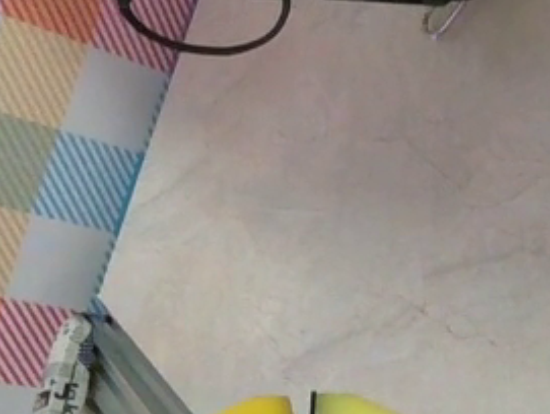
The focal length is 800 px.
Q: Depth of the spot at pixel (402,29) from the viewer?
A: 48.7 cm.
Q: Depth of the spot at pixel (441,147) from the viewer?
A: 43.5 cm.
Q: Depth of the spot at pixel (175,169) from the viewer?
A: 71.3 cm.
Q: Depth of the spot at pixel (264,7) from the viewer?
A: 64.8 cm.
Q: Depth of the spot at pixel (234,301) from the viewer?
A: 57.8 cm.
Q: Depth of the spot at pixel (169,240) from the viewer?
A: 69.2 cm.
